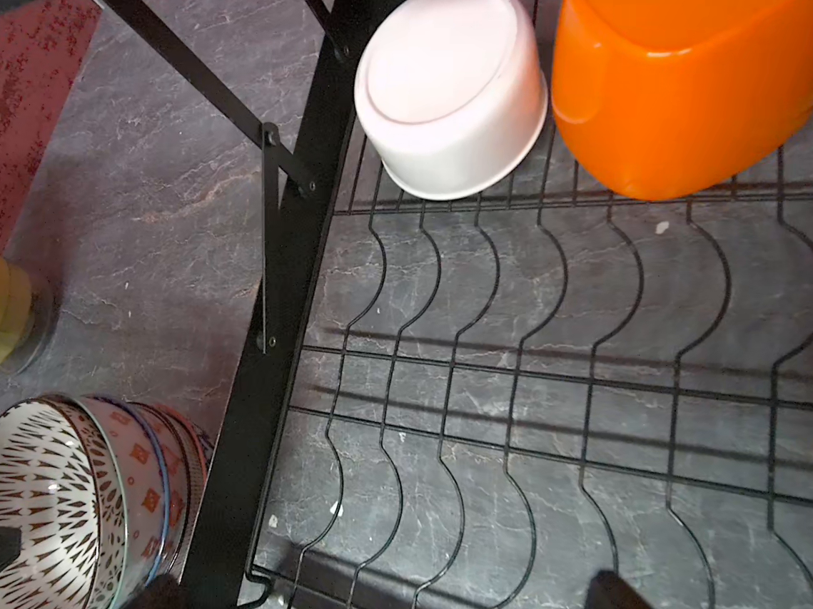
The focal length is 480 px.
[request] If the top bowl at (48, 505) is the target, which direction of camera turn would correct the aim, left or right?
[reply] left
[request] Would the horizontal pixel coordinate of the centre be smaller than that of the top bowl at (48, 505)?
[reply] no
